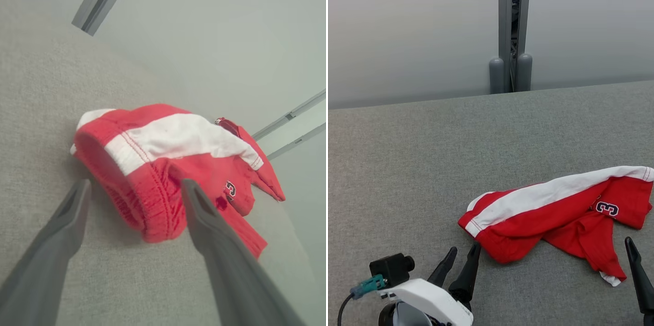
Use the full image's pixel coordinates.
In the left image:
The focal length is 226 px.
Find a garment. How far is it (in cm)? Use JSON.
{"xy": [177, 137], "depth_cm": 14.8}
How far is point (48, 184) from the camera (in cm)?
15.2
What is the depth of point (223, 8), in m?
0.65
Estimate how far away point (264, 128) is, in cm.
120.0
